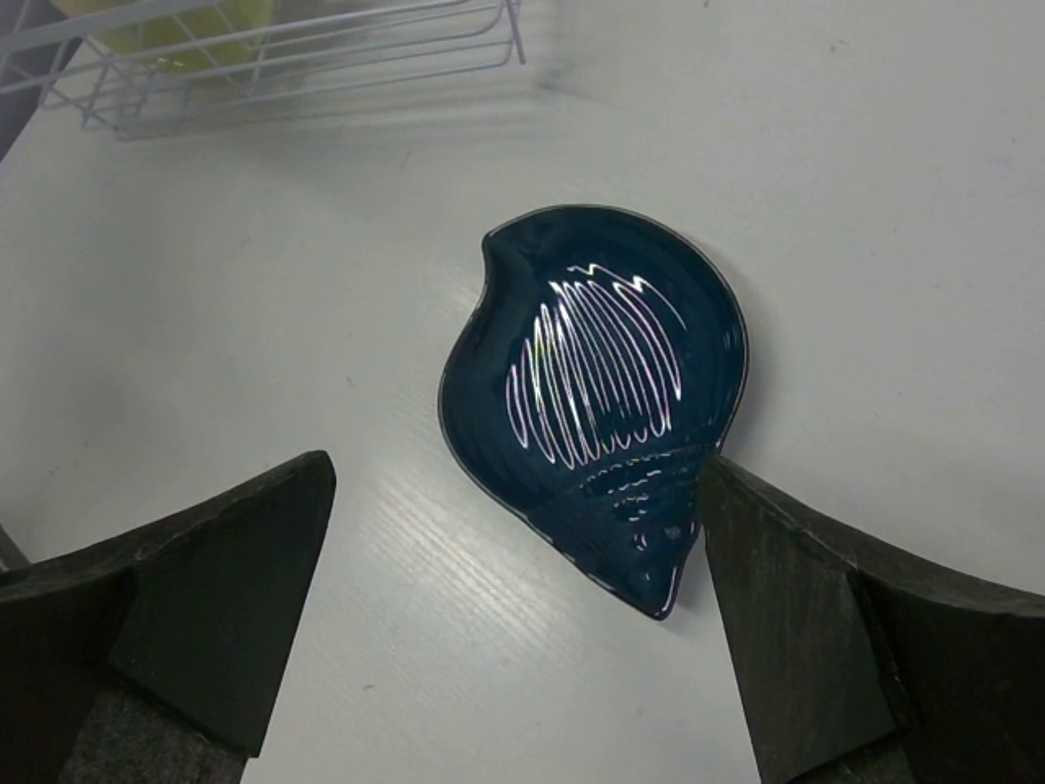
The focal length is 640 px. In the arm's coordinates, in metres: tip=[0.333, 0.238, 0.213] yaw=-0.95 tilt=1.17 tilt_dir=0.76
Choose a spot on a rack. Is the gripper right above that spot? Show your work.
Rack: at (320, 48)
Where the gripper would land: (635, 518)
Offset right in the image ≈ -0.218 m
Offset up in the image ≈ 0.343 m
Image right, in the arm's axes = (cos(yaw), sin(yaw)) = (cos(-0.95), sin(-0.95)) = (0.582, -0.813)
Image up, in the arm's axes = (-sin(yaw), cos(yaw)) = (0.813, 0.582)
Move = offset right × image right + offset up × image up = -0.218 × (0.582, -0.813) + 0.343 × (0.813, 0.582) = (0.152, 0.377) m
Target = tip + move = (0.333, 0.238) + (0.152, 0.377) = (0.485, 0.615) m
Distance to move = √(0.152² + 0.377²) = 0.406 m
Lined up (within 0.02 m)? 0.406 ≥ 0.02, so no
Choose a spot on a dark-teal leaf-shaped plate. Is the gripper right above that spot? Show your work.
Dark-teal leaf-shaped plate: at (596, 371)
Where the gripper would land: (635, 518)
Offset right in the image ≈ -0.016 m
Offset up in the image ≈ 0.073 m
Image right, in the arm's axes = (cos(yaw), sin(yaw)) = (cos(-0.95), sin(-0.95)) = (0.582, -0.813)
Image up, in the arm's axes = (-sin(yaw), cos(yaw)) = (0.813, 0.582)
Move = offset right × image right + offset up × image up = -0.016 × (0.582, -0.813) + 0.073 × (0.813, 0.582) = (0.050, 0.055) m
Target = tip + move = (0.333, 0.238) + (0.050, 0.055) = (0.383, 0.293) m
Distance to move = √(0.050² + 0.055²) = 0.074 m
Lined up (within 0.02 m)? 0.074 ≥ 0.02, so no
